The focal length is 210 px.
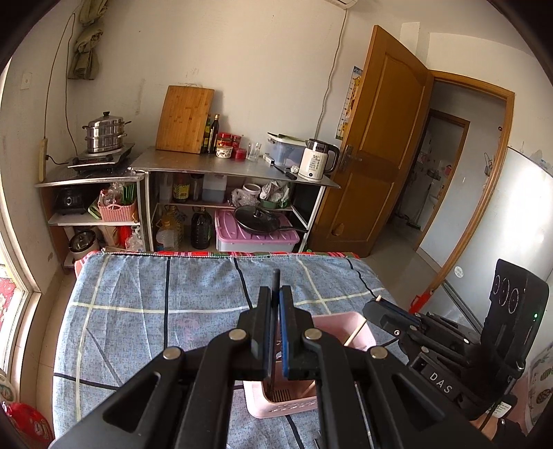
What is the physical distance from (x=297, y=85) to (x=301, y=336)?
5.268 feet

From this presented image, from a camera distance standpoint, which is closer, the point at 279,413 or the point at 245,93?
the point at 279,413

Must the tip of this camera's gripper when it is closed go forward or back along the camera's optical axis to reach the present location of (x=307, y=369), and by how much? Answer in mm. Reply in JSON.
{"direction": "back", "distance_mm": 63}

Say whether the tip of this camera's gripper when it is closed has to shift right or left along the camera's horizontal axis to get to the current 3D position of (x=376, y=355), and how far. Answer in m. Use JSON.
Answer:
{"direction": "right", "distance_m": 0.038}

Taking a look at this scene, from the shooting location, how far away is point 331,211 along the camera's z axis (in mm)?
1519

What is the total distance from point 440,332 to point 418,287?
220.2cm

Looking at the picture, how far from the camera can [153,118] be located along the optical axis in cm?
105.8

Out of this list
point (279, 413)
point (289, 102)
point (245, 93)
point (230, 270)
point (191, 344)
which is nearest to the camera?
point (279, 413)

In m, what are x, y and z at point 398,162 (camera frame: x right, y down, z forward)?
(1.020, -0.613, 1.444)

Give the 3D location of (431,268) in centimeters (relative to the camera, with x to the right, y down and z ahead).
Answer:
(209.0, 41.5, 223.2)

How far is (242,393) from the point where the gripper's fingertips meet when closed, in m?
0.24

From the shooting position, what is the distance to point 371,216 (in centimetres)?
171.0

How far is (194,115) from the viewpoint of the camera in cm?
110.0

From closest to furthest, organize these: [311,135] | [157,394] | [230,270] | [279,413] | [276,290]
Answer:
[157,394], [276,290], [279,413], [230,270], [311,135]

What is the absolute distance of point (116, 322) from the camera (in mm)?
277

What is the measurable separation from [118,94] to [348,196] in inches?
70.47

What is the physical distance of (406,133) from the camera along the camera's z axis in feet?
4.26

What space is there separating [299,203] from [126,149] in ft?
4.07

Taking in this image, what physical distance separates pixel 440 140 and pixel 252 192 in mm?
3188

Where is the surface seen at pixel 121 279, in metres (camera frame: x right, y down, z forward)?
(-0.314, 0.086, 0.354)

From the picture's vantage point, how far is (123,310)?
30.3cm

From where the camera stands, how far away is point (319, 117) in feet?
4.63

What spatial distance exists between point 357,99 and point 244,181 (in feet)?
3.28

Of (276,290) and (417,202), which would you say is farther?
(417,202)

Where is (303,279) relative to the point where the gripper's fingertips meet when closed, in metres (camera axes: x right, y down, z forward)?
(0.072, 0.067, 0.372)

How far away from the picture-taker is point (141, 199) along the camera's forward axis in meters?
0.92

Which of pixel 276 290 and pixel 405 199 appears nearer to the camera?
pixel 276 290
